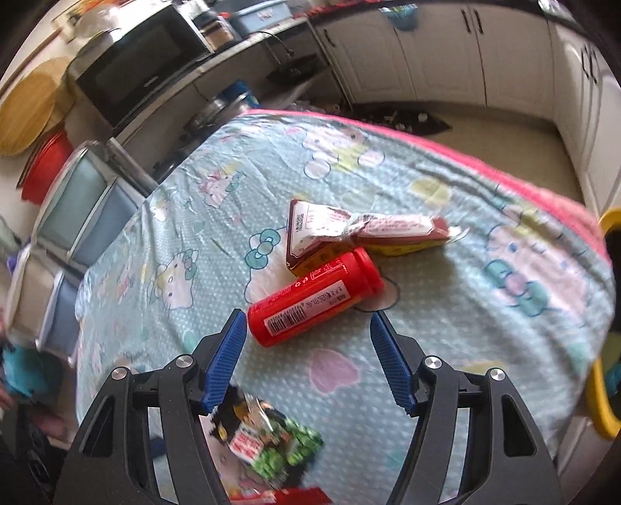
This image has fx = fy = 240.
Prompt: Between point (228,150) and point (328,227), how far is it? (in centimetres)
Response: Somewhere around 34.5 cm.

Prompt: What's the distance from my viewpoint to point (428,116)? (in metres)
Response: About 1.051 m.

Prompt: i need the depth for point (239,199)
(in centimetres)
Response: Depth: 28.0 cm.

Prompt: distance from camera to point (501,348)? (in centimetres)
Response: That's 9.5 cm.

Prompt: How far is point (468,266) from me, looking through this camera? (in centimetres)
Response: It's about 13.0 cm away.

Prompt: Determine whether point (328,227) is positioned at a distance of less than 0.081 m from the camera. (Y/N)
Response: N

